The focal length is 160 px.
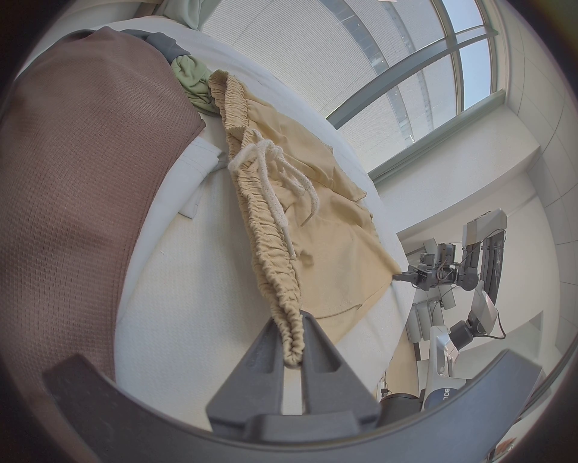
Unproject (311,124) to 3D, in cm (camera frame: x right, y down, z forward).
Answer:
(9.0, -42.2, 53.9)

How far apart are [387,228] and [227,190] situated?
852 mm

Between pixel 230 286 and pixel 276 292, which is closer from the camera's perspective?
pixel 276 292

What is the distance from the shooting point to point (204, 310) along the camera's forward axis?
0.295ft

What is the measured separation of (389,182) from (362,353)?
221.5 cm

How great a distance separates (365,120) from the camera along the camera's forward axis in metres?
1.241

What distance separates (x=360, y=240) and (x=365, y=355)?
0.221 metres

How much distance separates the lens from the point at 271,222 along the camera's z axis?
101 mm

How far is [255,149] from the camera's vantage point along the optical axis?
11.2 centimetres

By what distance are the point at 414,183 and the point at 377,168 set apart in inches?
20.30

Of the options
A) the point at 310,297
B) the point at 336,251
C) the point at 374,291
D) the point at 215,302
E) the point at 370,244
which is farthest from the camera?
the point at 370,244

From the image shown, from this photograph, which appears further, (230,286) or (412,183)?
(412,183)

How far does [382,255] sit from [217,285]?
1.248 feet

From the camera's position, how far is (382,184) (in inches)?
73.92

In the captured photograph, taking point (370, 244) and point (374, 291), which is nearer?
point (374, 291)

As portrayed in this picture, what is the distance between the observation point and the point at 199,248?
4.25 inches

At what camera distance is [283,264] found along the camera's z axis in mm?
90

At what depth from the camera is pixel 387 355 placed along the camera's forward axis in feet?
0.772

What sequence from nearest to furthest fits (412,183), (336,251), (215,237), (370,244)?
(215,237), (336,251), (370,244), (412,183)

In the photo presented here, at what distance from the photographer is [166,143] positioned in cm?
9.1

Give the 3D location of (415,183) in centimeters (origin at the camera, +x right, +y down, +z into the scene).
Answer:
(160.3, -61.5, 158.5)

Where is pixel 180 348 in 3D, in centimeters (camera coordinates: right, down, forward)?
(-6.5, 7.0, 6.8)

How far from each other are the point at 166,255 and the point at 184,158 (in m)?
0.081
